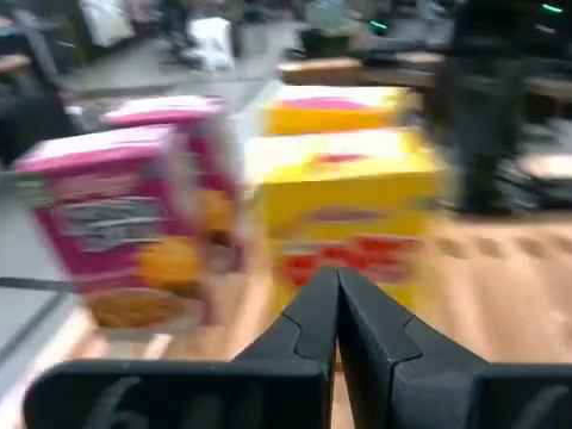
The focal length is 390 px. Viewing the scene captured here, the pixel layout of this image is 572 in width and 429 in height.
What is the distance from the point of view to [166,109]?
0.23 metres

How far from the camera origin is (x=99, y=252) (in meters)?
0.21

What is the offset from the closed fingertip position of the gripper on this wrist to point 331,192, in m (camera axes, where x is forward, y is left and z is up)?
(0.035, -0.002, 0.028)

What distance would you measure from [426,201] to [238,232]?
0.515 ft

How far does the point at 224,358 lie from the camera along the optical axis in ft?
0.73

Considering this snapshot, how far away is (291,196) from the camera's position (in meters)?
0.14

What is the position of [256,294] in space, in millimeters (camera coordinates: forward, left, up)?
(263, 20, -55)

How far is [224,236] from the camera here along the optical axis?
266 millimetres

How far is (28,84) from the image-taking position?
3.34 meters

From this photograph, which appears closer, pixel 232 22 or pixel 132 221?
pixel 132 221

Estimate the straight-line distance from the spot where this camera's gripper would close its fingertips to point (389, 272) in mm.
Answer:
63

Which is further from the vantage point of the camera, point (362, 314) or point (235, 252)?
point (235, 252)

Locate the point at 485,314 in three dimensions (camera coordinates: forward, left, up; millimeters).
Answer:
(220, -118, -59)

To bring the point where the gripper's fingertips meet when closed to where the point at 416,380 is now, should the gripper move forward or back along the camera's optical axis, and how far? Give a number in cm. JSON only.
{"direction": "back", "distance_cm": 5.8}

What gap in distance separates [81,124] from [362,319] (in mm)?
4095

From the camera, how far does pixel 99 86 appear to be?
4.95 metres

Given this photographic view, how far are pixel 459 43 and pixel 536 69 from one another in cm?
5.5

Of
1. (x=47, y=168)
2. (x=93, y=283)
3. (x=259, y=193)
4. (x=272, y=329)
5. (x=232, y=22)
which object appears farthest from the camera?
(x=232, y=22)

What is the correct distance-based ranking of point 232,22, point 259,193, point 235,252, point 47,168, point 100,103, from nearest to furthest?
point 259,193
point 47,168
point 235,252
point 100,103
point 232,22

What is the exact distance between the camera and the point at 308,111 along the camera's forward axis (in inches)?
7.79

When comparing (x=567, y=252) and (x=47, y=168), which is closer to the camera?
(x=47, y=168)

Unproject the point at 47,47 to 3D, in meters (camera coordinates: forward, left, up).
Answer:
(3.580, 2.160, 1.515)

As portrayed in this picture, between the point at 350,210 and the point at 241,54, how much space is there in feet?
19.20

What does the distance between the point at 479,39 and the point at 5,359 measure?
202.9 cm

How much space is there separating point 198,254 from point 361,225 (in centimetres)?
10.6

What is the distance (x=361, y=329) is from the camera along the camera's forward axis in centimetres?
7.5

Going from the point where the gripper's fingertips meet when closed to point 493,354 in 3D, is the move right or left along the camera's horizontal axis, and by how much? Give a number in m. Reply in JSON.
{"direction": "right", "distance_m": 0.095}
